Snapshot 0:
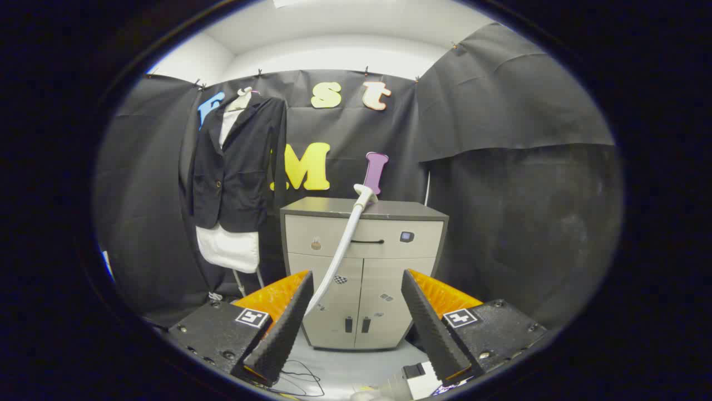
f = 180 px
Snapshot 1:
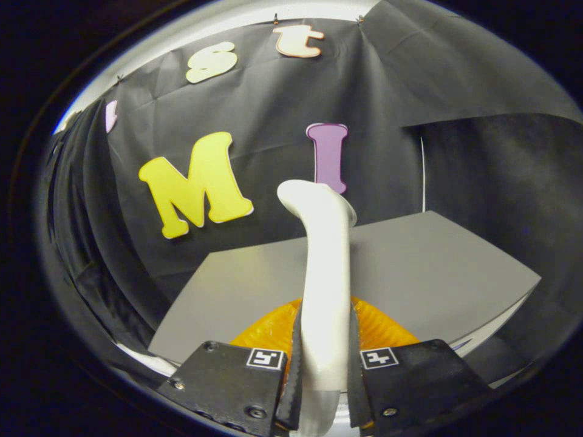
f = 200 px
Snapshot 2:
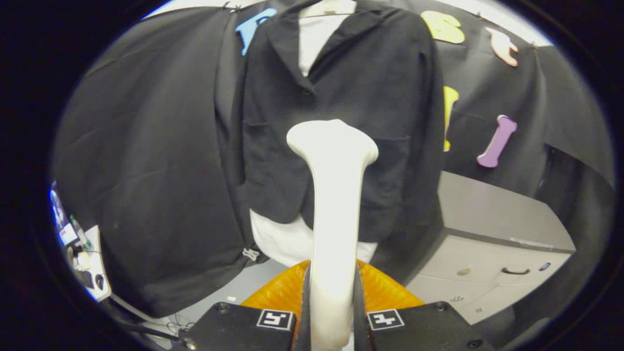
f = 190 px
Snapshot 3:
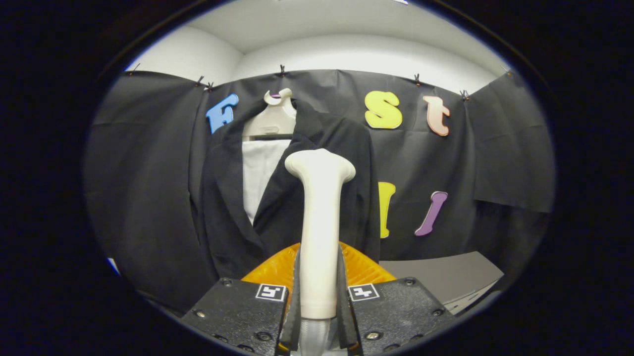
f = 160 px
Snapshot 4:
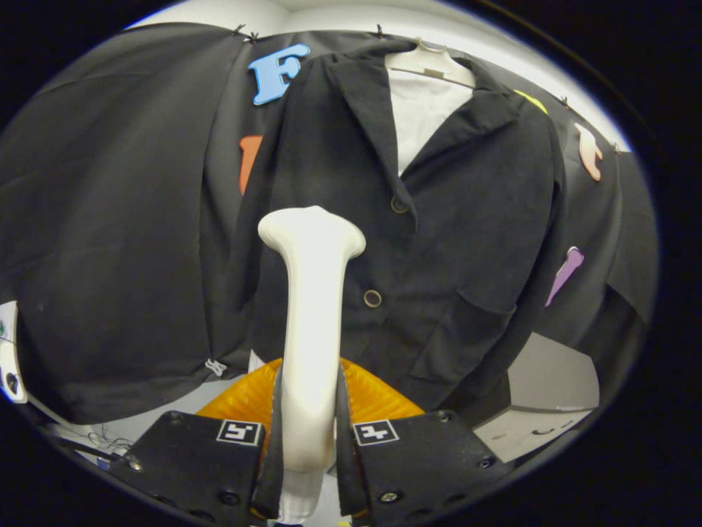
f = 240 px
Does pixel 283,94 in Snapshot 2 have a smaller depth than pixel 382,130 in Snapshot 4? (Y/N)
N.
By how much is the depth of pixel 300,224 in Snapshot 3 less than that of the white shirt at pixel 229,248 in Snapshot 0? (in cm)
26.6 cm.
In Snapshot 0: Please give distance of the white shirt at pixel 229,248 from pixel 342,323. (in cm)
59.1 cm.
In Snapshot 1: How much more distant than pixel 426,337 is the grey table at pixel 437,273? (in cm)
7.4 cm.
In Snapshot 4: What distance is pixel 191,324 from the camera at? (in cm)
91.6 cm.
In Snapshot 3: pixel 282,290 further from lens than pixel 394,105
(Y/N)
N.
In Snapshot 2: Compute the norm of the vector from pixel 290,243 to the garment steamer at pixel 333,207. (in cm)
34.6 cm.
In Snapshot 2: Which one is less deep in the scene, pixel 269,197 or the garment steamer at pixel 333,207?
The garment steamer at pixel 333,207.
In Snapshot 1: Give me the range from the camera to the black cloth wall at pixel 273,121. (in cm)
52.4 cm.
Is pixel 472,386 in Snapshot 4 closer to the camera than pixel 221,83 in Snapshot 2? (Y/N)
Y.
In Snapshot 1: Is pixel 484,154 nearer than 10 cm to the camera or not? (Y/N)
N.
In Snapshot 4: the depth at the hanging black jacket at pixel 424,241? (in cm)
24.9 cm.
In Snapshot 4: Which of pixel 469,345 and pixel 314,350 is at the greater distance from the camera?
Pixel 469,345.
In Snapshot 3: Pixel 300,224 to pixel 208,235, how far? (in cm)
28.3 cm.
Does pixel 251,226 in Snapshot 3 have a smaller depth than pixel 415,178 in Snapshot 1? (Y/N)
Y.
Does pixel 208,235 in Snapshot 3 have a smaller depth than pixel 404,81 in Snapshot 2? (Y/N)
N.
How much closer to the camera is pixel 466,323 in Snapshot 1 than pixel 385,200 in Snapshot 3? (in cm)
59.7 cm.
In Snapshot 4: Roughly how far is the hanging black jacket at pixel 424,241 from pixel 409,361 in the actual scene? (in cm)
17.5 cm.
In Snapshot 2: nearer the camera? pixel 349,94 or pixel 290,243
Pixel 349,94.
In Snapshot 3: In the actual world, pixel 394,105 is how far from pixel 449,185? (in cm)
55.3 cm.
